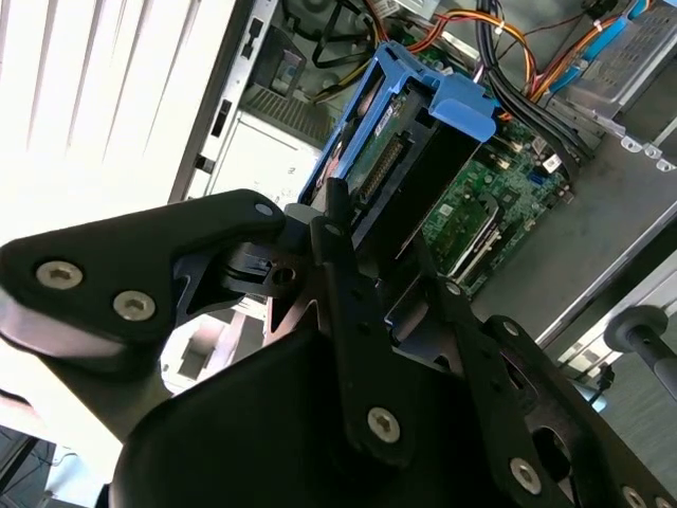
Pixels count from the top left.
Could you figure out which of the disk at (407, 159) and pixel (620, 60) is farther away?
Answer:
I think pixel (620, 60).
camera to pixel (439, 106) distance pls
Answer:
11 centimetres or so.
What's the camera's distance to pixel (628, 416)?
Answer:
Its depth is about 195 centimetres.
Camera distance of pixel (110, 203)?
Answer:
Looks like 50 centimetres.
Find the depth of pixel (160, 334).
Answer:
It's about 7 centimetres away.
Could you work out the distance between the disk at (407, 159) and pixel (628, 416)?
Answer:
The distance is about 240 centimetres.
